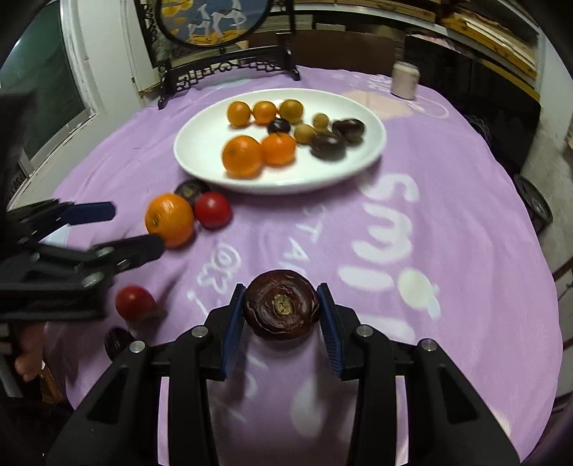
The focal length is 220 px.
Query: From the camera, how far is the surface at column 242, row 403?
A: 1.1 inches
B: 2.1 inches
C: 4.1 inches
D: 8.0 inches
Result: C
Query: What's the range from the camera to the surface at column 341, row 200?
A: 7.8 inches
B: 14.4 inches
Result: A
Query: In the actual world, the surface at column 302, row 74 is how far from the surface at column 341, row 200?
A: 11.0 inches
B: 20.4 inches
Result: B
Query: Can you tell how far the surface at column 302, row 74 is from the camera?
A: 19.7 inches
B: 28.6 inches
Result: A
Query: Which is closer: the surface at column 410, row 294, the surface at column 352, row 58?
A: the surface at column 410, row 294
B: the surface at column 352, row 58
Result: A
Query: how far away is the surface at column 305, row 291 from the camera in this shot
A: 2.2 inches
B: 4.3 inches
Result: B
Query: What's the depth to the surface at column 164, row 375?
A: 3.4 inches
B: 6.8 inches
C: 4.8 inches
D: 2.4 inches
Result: D
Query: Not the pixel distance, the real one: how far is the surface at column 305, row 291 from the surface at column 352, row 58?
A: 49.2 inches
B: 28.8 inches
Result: A
